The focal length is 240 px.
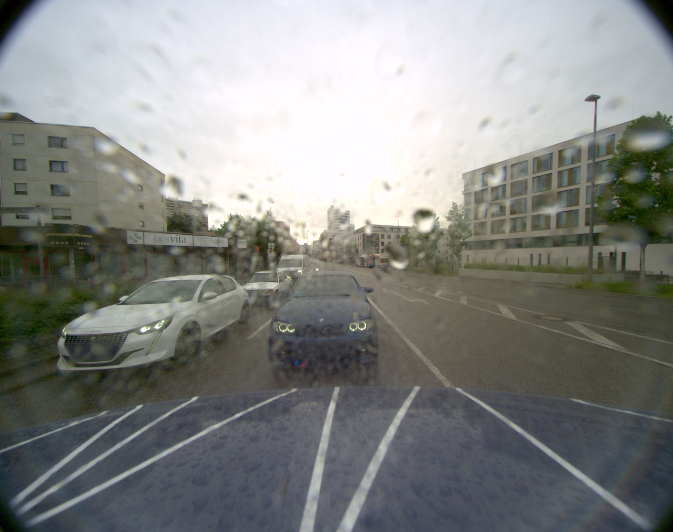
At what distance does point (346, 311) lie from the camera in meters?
4.00

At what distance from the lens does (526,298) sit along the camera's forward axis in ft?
34.0

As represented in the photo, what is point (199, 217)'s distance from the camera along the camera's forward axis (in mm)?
73203

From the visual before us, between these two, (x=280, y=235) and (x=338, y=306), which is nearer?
(x=338, y=306)

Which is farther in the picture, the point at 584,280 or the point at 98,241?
the point at 98,241

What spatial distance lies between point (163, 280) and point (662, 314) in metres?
24.8

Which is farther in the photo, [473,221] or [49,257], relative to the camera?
[473,221]

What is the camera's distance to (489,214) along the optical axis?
154ft

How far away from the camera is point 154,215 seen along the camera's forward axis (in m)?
39.3

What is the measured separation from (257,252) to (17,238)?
22746mm

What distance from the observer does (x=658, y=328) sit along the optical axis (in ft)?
18.5

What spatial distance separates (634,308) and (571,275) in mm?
6715

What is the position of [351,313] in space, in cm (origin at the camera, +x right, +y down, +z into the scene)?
(23, 75, 396)

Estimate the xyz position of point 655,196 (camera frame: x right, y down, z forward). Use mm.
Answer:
(15000, -3386, 11149)

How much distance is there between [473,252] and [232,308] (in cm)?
5402

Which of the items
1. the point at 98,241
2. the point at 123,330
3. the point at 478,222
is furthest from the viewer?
the point at 478,222

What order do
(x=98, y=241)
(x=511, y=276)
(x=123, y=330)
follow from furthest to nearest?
(x=511, y=276) → (x=98, y=241) → (x=123, y=330)

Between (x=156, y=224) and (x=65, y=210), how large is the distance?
12.5 m

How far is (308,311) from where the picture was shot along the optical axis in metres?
4.01

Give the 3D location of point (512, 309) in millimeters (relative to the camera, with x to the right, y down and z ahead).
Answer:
(5889, 1382, 7944)

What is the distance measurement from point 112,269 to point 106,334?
55.6ft

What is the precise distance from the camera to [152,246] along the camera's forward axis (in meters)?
15.9

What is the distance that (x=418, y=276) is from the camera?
1017 inches
